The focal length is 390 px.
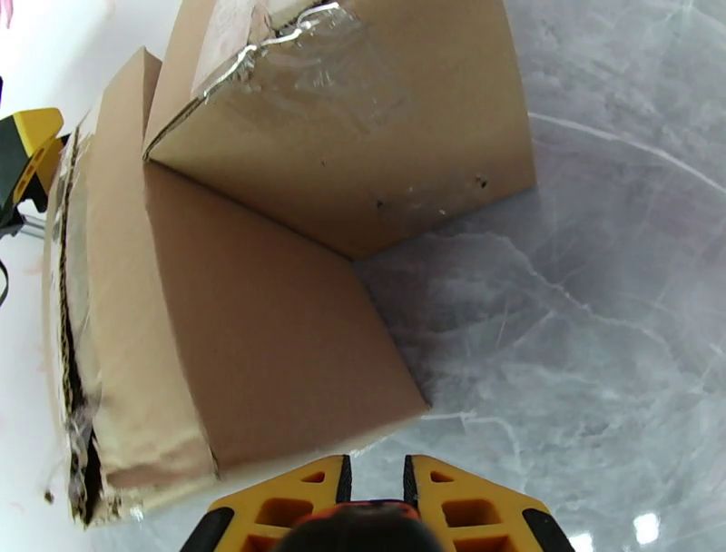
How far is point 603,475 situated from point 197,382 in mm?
205

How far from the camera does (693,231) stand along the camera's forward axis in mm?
160

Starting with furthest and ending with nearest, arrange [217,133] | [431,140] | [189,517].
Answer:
[189,517] > [431,140] > [217,133]

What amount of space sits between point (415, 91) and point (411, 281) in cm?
13.3

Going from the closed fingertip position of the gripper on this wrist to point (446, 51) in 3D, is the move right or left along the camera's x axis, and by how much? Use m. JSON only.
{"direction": "right", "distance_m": 0.021}

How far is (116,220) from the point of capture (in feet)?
0.365

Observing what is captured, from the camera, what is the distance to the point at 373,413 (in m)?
0.157

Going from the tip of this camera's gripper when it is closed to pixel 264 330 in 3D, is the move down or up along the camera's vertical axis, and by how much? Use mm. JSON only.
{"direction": "up", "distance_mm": 31}

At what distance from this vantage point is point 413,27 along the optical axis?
0.093 m

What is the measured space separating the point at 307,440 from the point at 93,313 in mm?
89

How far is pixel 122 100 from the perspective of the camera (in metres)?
0.139

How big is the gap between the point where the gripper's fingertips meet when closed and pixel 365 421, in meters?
0.057

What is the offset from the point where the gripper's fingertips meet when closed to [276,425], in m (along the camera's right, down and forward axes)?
(-0.031, -0.007, 0.012)

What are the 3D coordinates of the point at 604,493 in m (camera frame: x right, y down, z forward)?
(0.129, 0.120, 0.156)

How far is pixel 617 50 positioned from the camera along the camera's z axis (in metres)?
0.194

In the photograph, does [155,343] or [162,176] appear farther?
[162,176]

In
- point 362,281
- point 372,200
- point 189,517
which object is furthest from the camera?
point 189,517

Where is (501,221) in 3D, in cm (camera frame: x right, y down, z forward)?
(7.5, -3.4, 21.7)

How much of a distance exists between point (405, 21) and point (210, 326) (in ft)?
0.343

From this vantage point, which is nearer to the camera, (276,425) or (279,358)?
(276,425)

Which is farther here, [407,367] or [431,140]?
[407,367]

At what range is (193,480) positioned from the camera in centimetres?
7.4

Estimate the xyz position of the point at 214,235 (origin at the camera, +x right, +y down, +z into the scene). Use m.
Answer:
(-0.058, -0.016, 0.130)

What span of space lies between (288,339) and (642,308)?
0.182 m

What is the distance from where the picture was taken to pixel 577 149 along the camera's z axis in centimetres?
20.2

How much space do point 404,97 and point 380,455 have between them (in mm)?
199

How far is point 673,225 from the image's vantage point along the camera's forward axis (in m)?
0.167
